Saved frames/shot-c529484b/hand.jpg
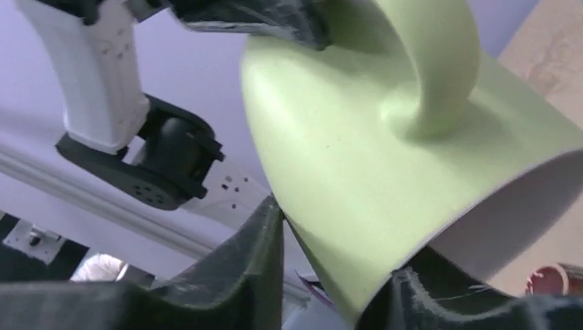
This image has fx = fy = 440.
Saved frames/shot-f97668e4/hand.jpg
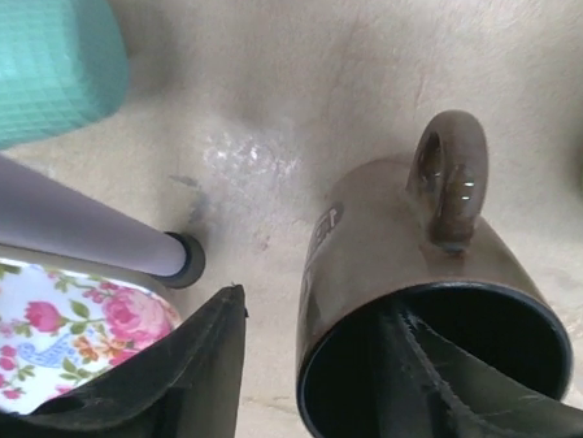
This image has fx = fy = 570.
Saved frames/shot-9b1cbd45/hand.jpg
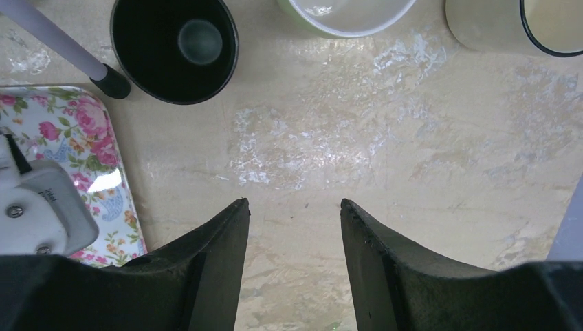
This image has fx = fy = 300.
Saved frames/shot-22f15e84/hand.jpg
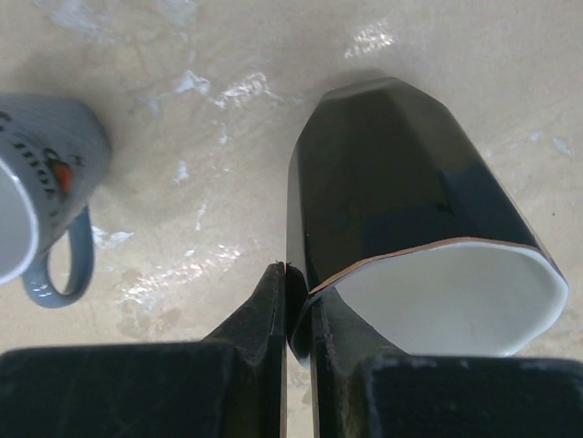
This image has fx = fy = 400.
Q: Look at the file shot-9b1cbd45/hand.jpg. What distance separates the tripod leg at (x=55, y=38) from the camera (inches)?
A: 7 inches
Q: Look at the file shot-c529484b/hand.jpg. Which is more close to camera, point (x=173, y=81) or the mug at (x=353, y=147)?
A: the mug at (x=353, y=147)
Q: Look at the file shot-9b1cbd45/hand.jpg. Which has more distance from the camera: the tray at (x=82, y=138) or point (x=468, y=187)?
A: point (x=468, y=187)
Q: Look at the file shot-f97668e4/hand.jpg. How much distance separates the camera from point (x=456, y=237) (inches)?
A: 5 inches
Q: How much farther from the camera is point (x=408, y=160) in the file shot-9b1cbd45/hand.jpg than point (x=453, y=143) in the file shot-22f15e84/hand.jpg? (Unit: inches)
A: 6 inches
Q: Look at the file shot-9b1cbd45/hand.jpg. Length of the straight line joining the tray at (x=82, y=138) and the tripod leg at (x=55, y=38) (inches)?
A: 4 inches
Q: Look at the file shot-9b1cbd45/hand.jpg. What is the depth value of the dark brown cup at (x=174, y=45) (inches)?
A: 9 inches
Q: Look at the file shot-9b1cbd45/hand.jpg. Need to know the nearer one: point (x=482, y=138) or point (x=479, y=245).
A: point (x=482, y=138)
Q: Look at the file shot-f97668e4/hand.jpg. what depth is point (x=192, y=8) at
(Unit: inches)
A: 7 inches
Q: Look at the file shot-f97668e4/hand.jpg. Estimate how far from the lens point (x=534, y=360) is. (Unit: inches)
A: 5 inches
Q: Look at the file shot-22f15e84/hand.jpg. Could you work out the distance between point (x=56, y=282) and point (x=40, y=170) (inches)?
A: 6 inches
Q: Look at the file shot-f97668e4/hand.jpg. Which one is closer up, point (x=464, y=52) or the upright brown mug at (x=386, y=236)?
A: the upright brown mug at (x=386, y=236)
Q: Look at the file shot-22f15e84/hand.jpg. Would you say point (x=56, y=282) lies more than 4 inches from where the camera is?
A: yes
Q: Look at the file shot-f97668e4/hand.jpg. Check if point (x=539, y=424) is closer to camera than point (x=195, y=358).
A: yes
